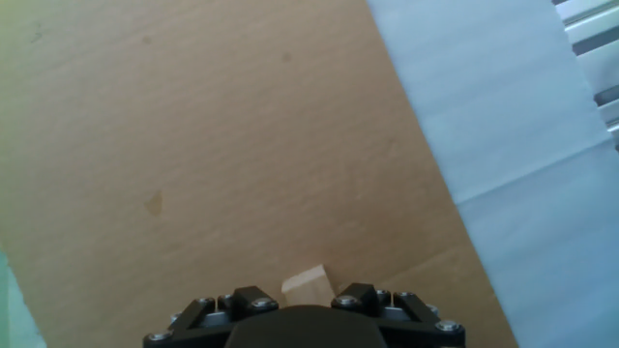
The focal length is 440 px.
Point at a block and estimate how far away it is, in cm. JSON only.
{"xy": [306, 283], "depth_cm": 26.9}
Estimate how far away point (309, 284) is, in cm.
26.9
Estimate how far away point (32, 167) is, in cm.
28.9
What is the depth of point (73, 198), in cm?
28.9
